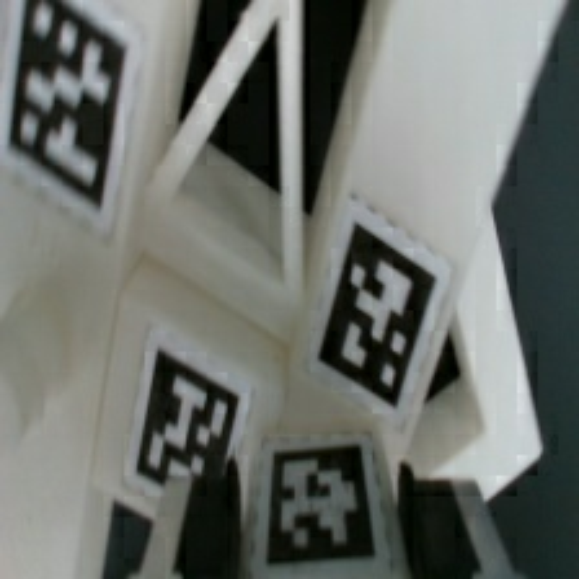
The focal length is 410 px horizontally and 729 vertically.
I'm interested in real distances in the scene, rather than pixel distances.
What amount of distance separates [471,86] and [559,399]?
0.15 metres

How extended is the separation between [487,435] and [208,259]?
0.422 ft

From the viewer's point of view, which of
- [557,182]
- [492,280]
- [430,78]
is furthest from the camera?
[557,182]

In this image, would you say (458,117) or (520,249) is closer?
(458,117)

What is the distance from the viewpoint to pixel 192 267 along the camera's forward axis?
128 millimetres

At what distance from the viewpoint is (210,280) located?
128 mm

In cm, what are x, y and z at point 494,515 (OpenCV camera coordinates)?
(10.9, 7.1, 22.3)

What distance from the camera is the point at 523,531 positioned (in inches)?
8.86

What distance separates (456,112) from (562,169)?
0.356 feet

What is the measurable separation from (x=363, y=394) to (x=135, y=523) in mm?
159

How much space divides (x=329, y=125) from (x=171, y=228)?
81 mm

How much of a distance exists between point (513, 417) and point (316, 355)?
106 millimetres

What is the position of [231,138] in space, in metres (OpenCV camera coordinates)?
(-0.027, -0.036, 0.180)

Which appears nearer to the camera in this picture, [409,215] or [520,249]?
[409,215]

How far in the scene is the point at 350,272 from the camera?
0.385ft

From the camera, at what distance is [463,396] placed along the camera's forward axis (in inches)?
7.68

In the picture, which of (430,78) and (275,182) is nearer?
(430,78)

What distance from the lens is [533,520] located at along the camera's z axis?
224mm

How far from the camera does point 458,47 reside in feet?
0.35

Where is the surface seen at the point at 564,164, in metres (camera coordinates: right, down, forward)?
(0.122, -0.031, 0.185)

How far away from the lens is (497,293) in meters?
0.17

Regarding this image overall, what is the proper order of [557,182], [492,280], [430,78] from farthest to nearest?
[557,182]
[492,280]
[430,78]

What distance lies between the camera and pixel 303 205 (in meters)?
0.19
